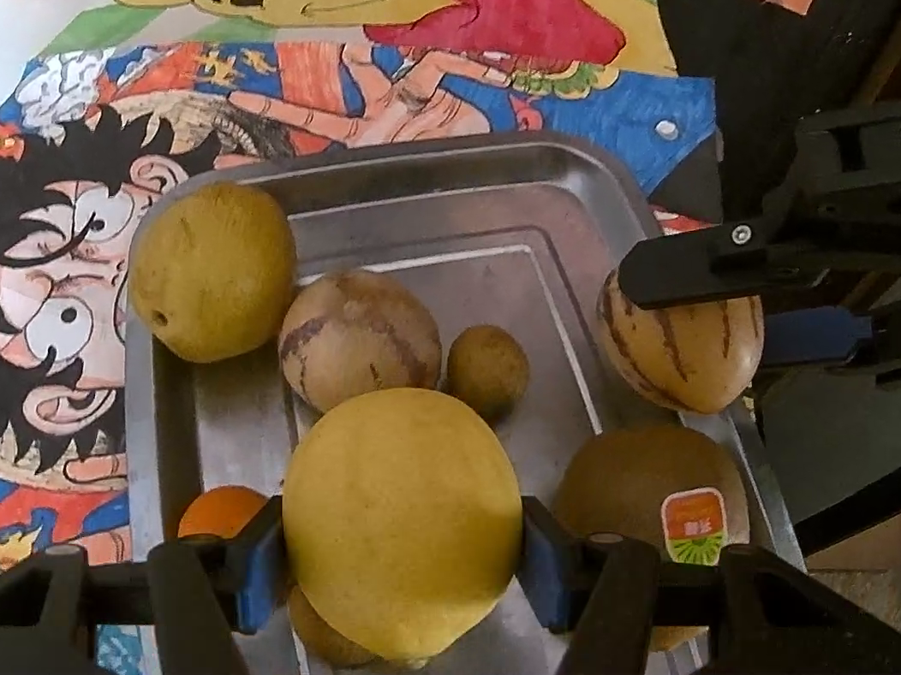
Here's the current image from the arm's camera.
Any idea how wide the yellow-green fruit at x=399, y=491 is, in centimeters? 5.0
